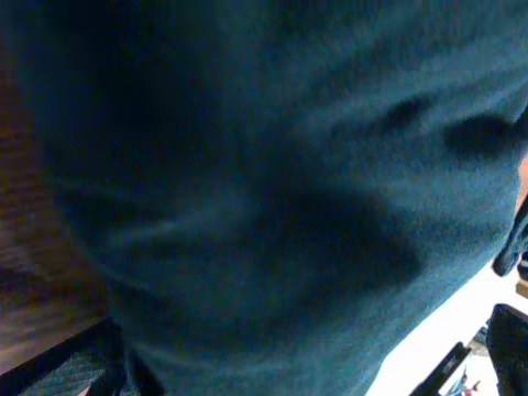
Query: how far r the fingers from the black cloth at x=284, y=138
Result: roughly 2.0 in
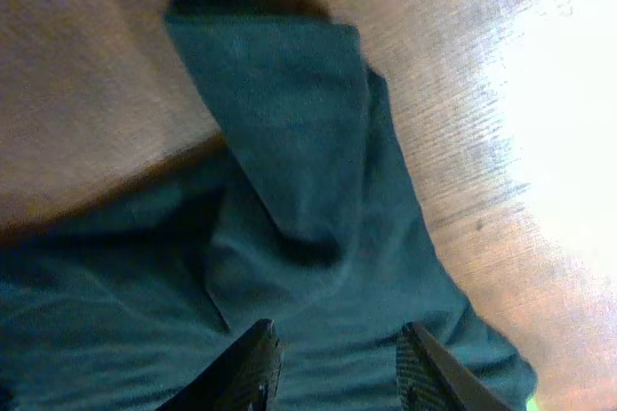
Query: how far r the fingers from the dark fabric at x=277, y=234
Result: roughly 2.7 in
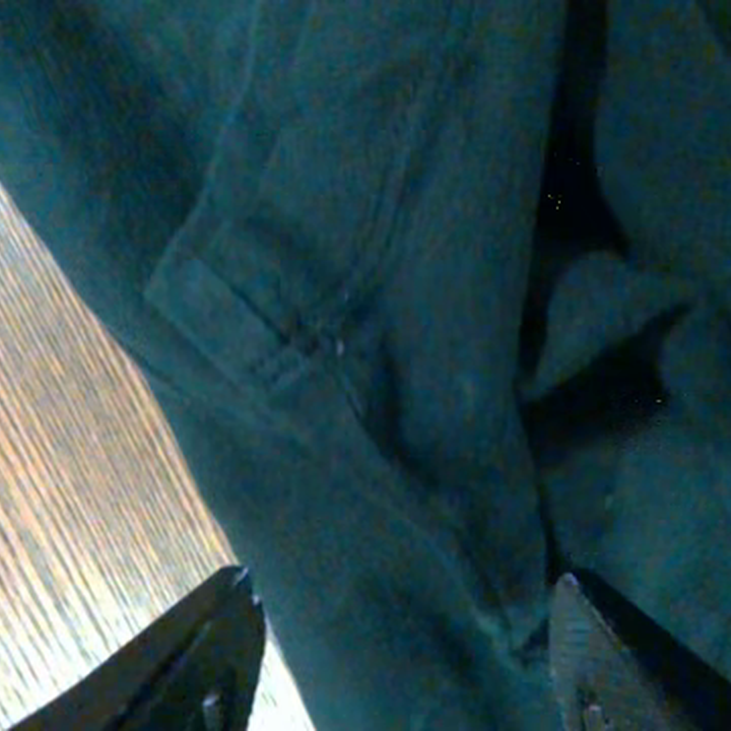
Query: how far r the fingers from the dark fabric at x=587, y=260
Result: roughly 2.4 in
